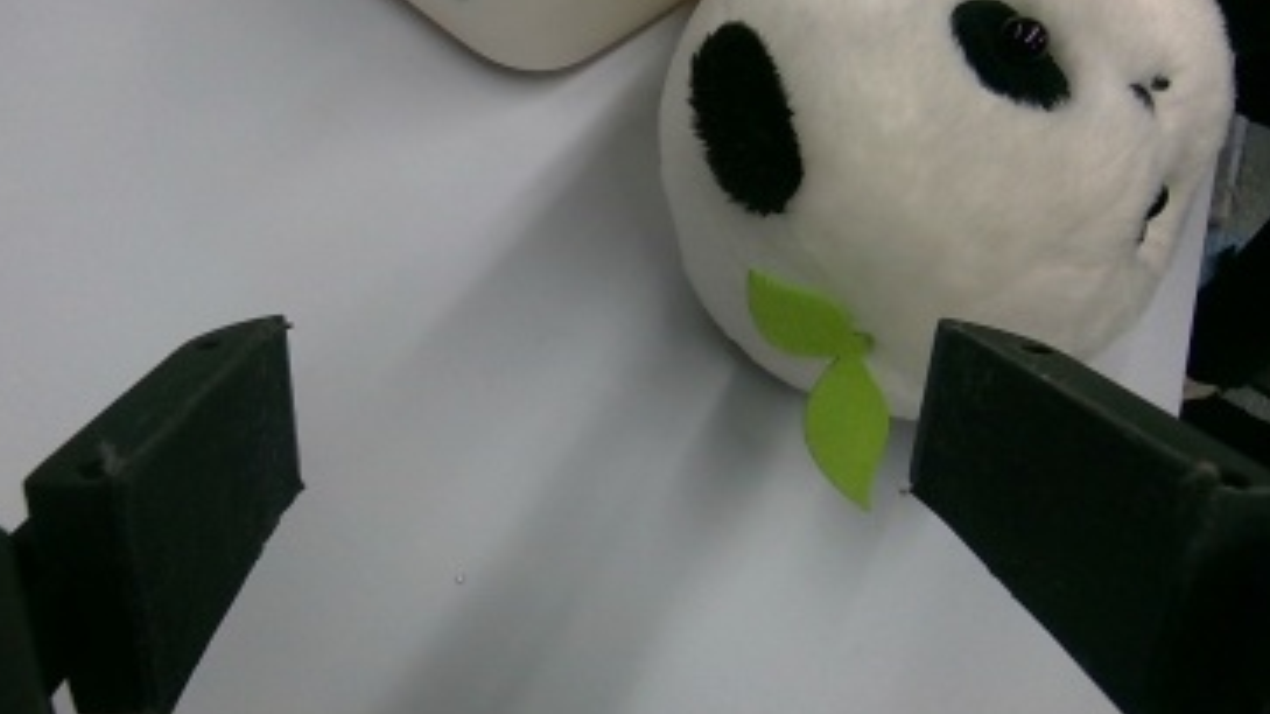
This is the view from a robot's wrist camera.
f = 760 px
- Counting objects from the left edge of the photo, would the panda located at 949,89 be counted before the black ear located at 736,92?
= no
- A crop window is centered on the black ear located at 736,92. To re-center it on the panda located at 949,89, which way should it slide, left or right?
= right
